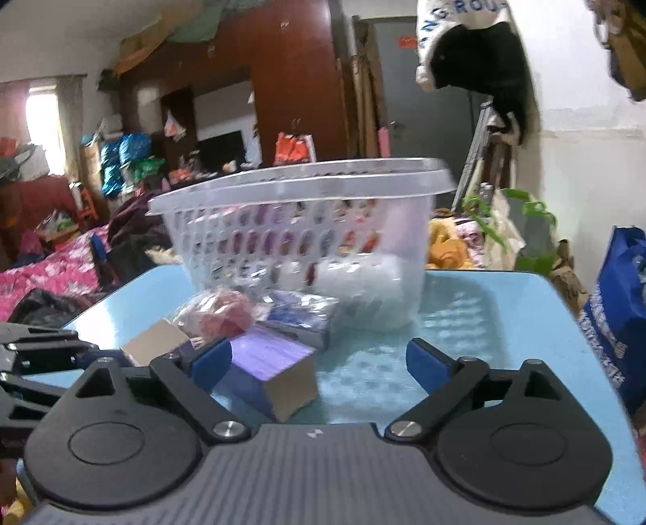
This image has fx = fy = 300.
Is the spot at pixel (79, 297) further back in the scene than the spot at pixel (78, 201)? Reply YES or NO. NO
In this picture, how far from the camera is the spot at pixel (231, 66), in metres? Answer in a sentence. The camera is 2.20 metres from the spot at pixel (231, 66).
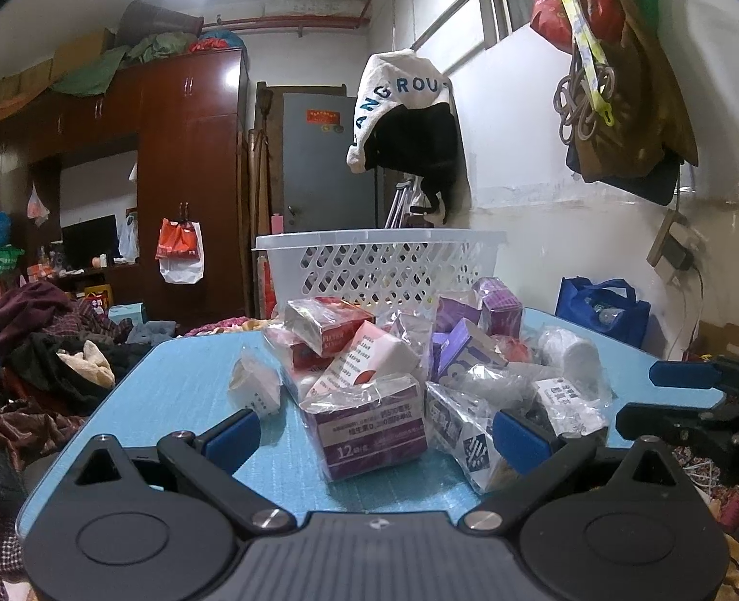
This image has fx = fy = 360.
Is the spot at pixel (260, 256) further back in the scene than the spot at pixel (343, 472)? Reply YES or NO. YES
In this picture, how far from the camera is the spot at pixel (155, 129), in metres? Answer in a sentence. The camera is 2.06 metres from the spot at pixel (155, 129).
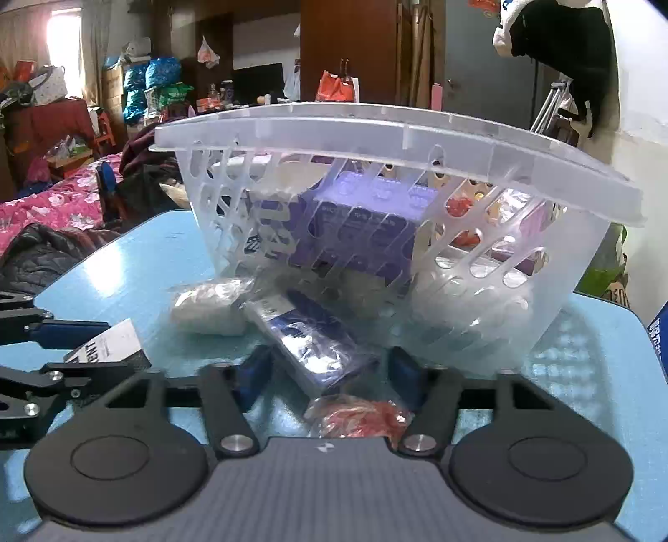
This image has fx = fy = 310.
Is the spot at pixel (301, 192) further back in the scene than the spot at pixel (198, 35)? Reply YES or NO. NO
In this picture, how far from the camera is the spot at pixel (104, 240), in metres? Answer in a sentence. The camera is 0.74 metres from the spot at pixel (104, 240).
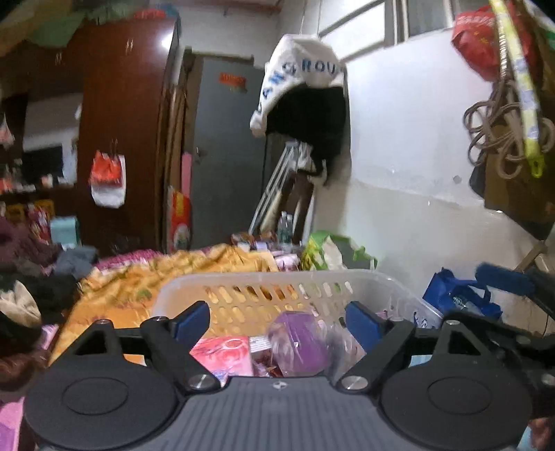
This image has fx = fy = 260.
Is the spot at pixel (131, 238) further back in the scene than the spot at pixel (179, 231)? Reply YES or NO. NO
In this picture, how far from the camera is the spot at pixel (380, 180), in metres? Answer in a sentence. The camera is 1.02 metres from the spot at pixel (380, 180).
